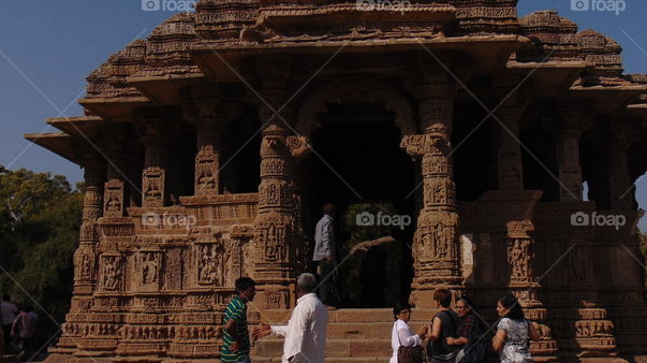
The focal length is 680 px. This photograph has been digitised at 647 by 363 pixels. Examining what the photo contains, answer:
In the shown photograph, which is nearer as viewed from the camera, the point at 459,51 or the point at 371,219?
the point at 459,51

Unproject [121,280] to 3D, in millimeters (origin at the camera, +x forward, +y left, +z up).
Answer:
(14227, 4128, -2039)

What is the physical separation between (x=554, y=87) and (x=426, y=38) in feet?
11.1

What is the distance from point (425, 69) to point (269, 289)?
430 centimetres

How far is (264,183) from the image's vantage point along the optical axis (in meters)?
11.1

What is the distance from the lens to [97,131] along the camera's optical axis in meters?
16.5

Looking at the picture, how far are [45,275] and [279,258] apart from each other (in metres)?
25.8

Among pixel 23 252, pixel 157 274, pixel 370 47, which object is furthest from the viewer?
pixel 23 252

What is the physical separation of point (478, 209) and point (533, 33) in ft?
15.0

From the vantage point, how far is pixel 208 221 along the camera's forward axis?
12178mm

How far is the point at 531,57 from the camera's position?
13.4m

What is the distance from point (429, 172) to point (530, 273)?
8.11 feet

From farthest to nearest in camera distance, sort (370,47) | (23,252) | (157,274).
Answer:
(23,252) > (157,274) > (370,47)

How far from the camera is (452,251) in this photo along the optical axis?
1058 centimetres

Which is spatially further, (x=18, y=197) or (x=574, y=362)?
(x=18, y=197)

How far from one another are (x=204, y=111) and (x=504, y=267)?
6.11 metres

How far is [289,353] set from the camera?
5.81m

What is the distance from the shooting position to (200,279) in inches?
470

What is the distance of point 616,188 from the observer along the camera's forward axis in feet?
47.9

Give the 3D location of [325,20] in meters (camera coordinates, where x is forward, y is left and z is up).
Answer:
(11.25, -0.04, 2.64)

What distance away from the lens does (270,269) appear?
10.8 meters

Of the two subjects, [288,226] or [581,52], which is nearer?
[288,226]

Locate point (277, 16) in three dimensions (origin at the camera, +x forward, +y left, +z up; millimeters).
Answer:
(11278, 750, 2706)
